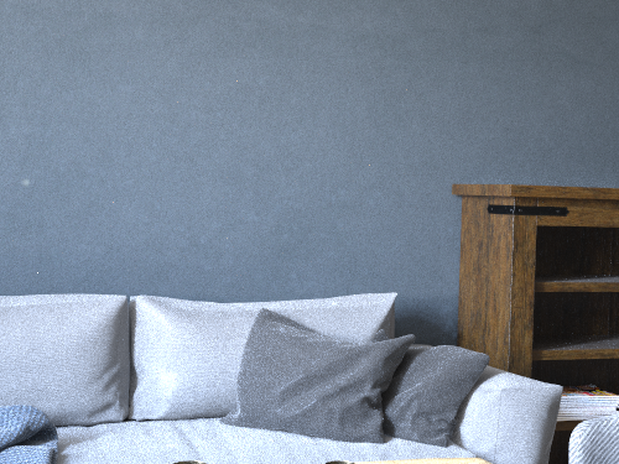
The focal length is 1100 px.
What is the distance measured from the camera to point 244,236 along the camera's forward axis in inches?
148

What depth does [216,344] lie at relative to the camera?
131 inches

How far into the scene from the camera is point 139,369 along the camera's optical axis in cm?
340

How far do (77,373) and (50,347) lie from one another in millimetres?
110

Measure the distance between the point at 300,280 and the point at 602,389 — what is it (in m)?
1.27

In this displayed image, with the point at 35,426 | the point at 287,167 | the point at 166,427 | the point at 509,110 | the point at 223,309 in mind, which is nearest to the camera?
the point at 35,426

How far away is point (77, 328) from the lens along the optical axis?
3.25m

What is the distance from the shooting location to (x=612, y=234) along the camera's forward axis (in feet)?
13.6

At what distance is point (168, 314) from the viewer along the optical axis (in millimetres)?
3349

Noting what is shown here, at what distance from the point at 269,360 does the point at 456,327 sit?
1013mm

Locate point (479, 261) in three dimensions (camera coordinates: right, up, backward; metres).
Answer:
(0.60, -0.10, -3.83)

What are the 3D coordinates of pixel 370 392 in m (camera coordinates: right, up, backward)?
(0.18, -0.46, -3.14)

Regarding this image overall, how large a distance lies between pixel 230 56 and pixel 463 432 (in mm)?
1476

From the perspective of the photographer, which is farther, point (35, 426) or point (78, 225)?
point (78, 225)

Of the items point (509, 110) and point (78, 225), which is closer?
point (78, 225)

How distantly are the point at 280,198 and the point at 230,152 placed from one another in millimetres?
234

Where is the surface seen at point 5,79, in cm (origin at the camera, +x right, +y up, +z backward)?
(-96, 48, -351)

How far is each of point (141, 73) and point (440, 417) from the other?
58.4 inches

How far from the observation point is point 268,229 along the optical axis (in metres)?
3.78

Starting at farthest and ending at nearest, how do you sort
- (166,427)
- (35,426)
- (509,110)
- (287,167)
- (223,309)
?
1. (509,110)
2. (287,167)
3. (223,309)
4. (166,427)
5. (35,426)

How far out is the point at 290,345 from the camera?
3242mm

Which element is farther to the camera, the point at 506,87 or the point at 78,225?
the point at 506,87

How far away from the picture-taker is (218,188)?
12.2 feet
